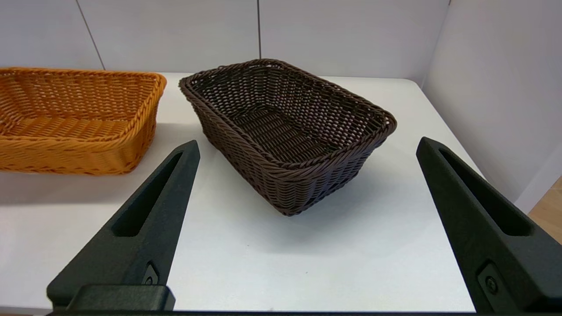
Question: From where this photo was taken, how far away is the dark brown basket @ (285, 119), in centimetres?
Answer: 47.8 centimetres

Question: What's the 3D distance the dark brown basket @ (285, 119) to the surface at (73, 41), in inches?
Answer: 21.0 inches

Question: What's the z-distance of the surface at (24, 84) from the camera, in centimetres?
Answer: 45.2 centimetres

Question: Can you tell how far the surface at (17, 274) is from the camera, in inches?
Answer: 10.6 inches

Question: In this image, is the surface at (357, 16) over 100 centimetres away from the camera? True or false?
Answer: false

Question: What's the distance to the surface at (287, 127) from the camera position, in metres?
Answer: 0.459 metres

